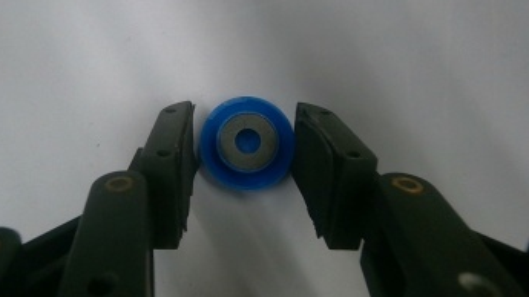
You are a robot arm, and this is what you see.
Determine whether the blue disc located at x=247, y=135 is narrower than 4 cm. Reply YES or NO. YES
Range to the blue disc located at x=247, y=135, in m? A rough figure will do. 0.09 m
